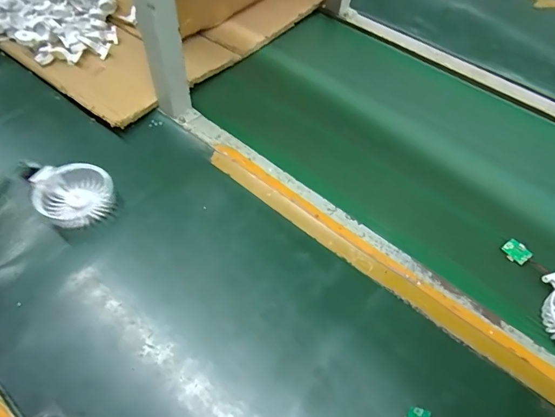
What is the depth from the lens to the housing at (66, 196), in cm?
54.5
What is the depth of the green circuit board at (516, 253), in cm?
51.6
